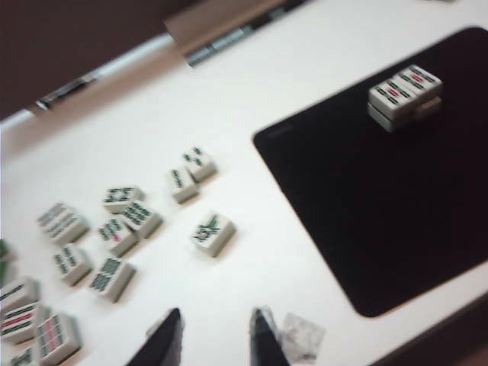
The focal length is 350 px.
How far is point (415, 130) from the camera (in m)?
0.412
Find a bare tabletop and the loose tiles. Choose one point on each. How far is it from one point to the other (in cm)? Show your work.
Bare tabletop: at (252, 221), depth ≈ 40.3 cm
Loose tiles: at (114, 228), depth ≈ 43.0 cm
Gap across the image ≈ 17.1 cm
Depth gap = 43.0 - 40.3 = 2.7 cm
Straight-line distance = √(gap across the image² + depth gap²) = √(17.1² + 2.7²) = 17.3 cm
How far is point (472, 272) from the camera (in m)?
0.302
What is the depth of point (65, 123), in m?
0.672
